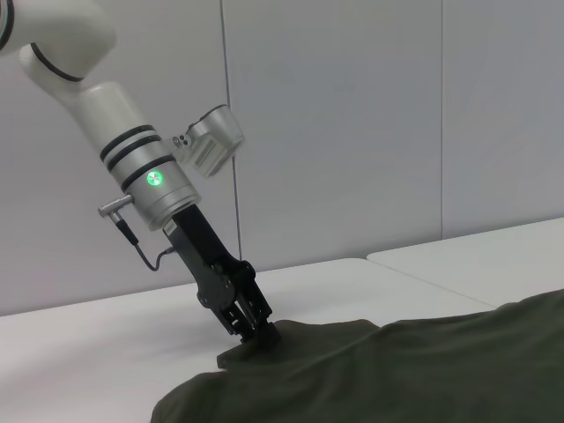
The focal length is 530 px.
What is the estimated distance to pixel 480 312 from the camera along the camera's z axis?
602mm

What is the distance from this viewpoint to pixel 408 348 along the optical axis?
512 mm

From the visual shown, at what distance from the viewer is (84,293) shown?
0.77 m

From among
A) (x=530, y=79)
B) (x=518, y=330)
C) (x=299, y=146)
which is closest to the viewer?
(x=518, y=330)

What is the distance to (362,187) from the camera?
36.55 inches

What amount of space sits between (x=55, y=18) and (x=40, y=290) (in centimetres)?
41.1

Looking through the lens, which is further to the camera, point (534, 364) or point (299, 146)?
point (299, 146)

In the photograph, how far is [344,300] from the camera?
69.3 centimetres

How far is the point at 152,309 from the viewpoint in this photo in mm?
708

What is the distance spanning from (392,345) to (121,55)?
525 millimetres

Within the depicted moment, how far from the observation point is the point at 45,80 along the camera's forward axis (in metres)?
0.51

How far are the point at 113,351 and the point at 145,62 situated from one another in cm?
39.9

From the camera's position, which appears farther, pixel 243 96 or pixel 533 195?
pixel 533 195

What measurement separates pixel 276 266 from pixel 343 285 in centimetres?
15.4

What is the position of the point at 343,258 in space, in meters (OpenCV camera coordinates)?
(0.098, 0.079, 0.932)

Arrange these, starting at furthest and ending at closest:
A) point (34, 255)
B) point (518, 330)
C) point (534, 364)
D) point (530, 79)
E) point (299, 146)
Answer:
1. point (530, 79)
2. point (299, 146)
3. point (34, 255)
4. point (518, 330)
5. point (534, 364)

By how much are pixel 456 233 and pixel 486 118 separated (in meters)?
0.23

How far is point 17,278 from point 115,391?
1.073 feet

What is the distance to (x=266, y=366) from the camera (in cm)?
49.4

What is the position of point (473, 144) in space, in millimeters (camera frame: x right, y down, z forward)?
(351, -129, 1011)

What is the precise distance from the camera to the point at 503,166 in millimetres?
1048

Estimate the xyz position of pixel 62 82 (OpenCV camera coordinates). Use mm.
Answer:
(-215, -125, 516)

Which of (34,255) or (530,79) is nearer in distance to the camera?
(34,255)
